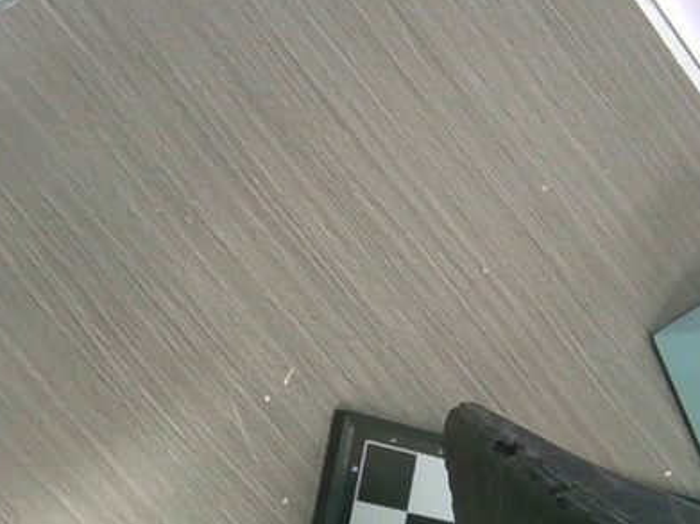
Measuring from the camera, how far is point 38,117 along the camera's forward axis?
0.38 m

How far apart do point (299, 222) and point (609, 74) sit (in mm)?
253

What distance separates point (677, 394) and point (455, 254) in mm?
186

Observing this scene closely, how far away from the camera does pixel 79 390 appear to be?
0.37 meters

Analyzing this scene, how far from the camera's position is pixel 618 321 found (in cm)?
52.8

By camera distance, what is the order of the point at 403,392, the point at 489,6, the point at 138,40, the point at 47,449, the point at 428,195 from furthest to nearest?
the point at 489,6 > the point at 428,195 > the point at 403,392 > the point at 138,40 > the point at 47,449

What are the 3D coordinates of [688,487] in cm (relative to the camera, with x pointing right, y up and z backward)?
(21.8, -14.8, -53.1)

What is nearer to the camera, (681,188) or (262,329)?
(262,329)

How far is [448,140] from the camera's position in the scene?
1.616ft

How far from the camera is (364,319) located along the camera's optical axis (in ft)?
1.47

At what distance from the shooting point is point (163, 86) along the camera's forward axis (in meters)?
0.42

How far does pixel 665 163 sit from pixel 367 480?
312 millimetres

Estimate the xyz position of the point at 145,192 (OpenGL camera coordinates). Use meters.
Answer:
(-0.108, 0.037, -0.401)

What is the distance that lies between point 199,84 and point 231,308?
0.12 meters

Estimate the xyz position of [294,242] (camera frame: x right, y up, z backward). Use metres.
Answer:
(-0.032, 0.011, -0.435)

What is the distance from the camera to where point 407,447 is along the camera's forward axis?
427mm

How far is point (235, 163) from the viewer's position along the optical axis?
1.402 ft

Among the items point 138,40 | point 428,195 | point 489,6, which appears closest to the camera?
point 138,40

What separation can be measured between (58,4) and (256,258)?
0.17m

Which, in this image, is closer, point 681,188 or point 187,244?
point 187,244

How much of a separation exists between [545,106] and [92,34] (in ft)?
0.94

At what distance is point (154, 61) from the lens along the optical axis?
41.6 centimetres

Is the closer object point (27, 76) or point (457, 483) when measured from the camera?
point (457, 483)
